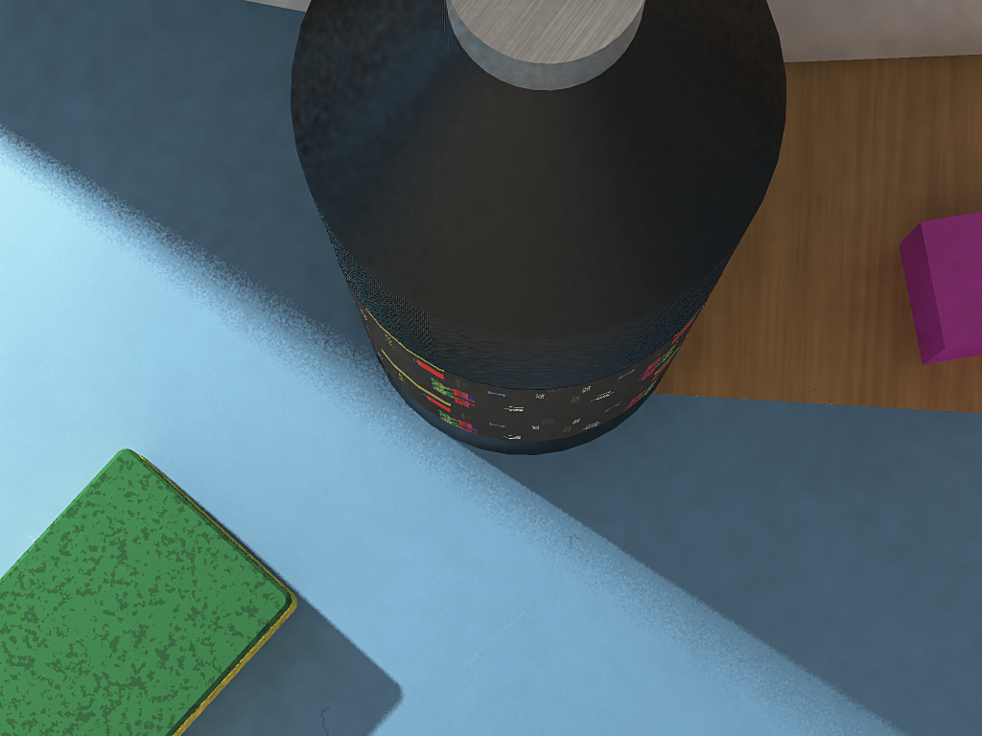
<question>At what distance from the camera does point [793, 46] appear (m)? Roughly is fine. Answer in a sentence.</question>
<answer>Point [793, 46] sits about 0.64 meters away.</answer>
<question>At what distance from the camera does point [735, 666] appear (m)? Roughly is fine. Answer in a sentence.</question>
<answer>Point [735, 666] sits about 0.64 meters away.</answer>
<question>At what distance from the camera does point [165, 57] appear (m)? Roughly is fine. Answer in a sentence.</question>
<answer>Point [165, 57] sits about 0.66 meters away.</answer>
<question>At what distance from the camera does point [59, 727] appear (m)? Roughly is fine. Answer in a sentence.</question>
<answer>Point [59, 727] sits about 0.61 meters away.</answer>
